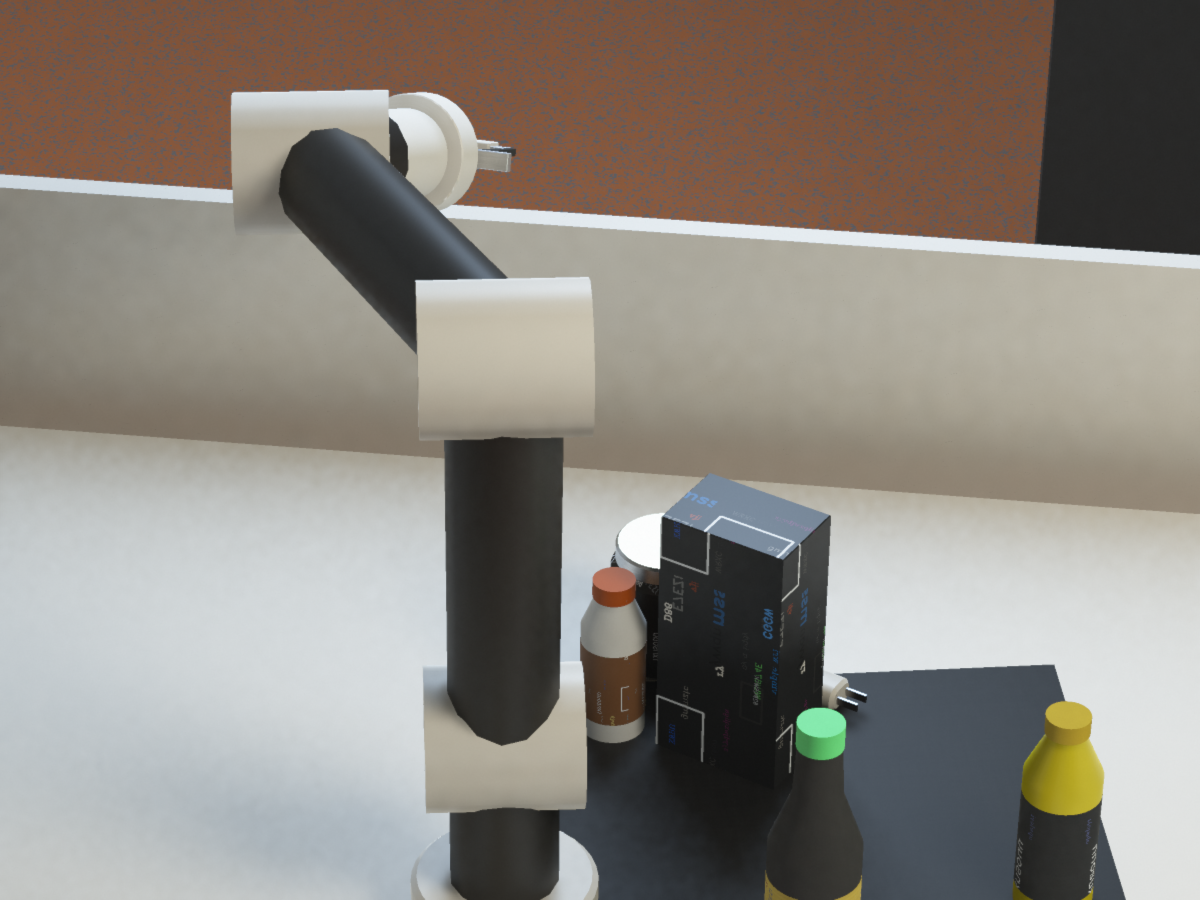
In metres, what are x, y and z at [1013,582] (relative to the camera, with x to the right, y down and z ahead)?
(0.307, 0.098, 2.912)

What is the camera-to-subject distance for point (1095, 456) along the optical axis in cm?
303.9

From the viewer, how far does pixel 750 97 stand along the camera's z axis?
5390mm

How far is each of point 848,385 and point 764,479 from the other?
0.366 ft

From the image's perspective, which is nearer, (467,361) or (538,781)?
(467,361)

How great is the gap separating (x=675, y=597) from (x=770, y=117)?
274.1 centimetres

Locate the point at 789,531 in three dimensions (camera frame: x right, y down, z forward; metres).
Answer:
(0.127, 0.055, 2.623)

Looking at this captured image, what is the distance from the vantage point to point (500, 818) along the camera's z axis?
249.6 centimetres

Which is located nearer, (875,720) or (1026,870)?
(1026,870)

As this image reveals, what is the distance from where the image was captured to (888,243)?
2.97 m

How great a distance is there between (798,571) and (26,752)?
1.831ft

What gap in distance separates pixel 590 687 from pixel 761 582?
17.6 centimetres

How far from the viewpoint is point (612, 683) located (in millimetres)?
2714

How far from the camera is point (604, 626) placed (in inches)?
106.09

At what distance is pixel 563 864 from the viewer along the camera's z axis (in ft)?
8.45

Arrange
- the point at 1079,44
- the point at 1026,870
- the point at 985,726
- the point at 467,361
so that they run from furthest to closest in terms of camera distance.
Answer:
the point at 1079,44 → the point at 985,726 → the point at 1026,870 → the point at 467,361

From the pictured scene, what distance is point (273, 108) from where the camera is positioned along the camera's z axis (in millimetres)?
2531
